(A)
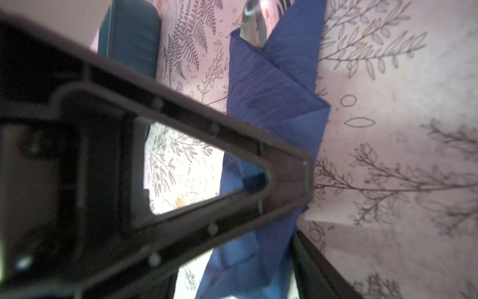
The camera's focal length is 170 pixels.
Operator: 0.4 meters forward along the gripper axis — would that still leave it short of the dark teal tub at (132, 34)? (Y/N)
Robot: N.
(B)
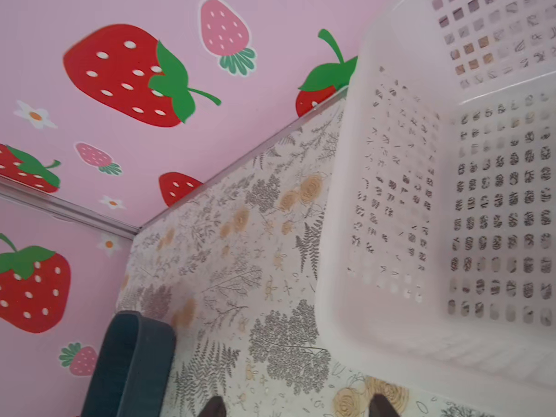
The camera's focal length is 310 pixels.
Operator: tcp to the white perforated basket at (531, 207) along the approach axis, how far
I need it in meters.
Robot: Around 0.148 meters.
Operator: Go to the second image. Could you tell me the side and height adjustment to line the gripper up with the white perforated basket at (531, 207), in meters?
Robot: Right by 0.174 meters, up by 0.004 meters.
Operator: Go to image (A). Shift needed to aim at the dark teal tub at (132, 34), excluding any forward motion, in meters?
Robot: Left by 0.144 meters, up by 0.113 meters.
